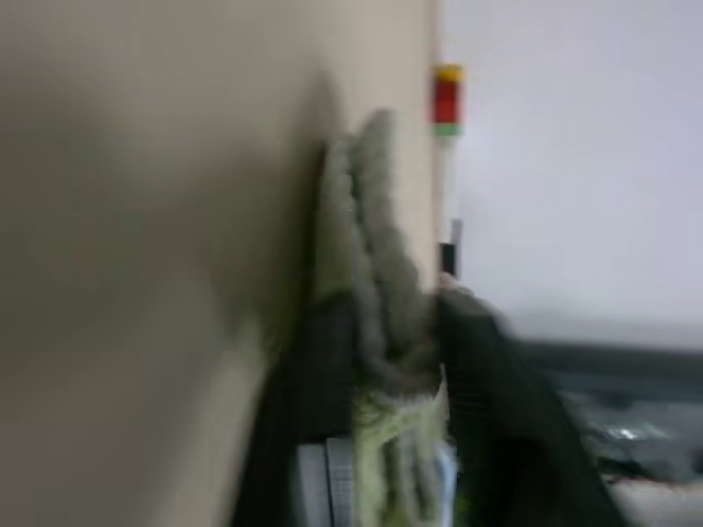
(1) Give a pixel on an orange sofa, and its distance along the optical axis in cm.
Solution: I don't see any orange sofa in this image.
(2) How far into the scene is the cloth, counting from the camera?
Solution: It's 10.4 centimetres away.
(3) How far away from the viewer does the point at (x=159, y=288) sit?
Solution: It's 7.6 centimetres away.
